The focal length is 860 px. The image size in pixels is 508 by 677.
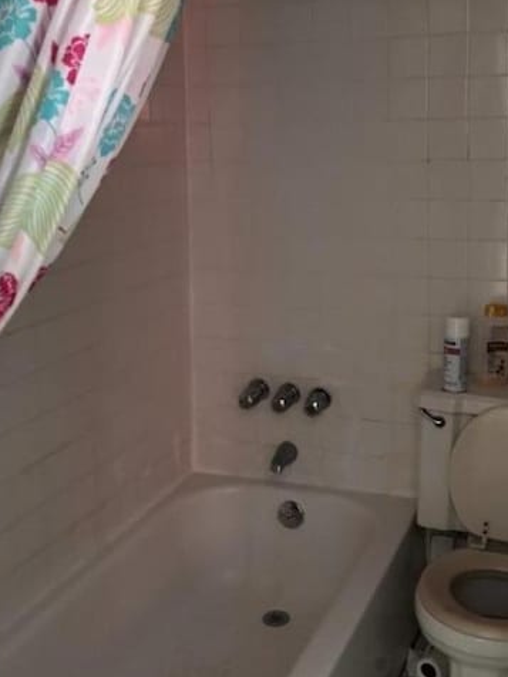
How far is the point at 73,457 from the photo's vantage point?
86.4 inches

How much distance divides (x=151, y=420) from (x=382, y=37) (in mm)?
1255

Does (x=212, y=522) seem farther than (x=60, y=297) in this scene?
Yes

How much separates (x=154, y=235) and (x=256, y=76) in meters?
0.54

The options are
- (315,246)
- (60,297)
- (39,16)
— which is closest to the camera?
(39,16)

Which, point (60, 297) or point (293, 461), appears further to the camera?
point (293, 461)

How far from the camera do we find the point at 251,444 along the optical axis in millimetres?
2709

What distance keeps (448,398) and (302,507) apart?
1.94 feet

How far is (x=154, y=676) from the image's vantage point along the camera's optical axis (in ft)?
7.42

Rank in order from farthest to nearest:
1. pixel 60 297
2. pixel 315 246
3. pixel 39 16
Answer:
pixel 315 246
pixel 60 297
pixel 39 16

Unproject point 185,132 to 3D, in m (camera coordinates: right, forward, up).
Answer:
(-0.20, 2.55, 0.61)

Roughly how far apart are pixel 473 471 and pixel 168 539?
894 mm

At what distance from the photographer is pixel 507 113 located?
7.21ft

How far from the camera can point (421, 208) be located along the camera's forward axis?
2.34m

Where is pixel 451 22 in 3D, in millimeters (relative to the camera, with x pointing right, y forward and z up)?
(522, 2199, 839)

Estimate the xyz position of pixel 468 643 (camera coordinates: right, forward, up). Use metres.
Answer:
(0.47, 1.91, -0.67)

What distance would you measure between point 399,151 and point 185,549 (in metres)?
1.31

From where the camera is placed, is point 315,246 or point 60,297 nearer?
point 60,297

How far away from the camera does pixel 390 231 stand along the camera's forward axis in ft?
7.85

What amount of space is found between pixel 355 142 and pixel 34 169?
156cm

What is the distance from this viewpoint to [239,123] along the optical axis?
8.18 feet

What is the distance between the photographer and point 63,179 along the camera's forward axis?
0.95 meters

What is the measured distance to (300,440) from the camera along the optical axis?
2.64m
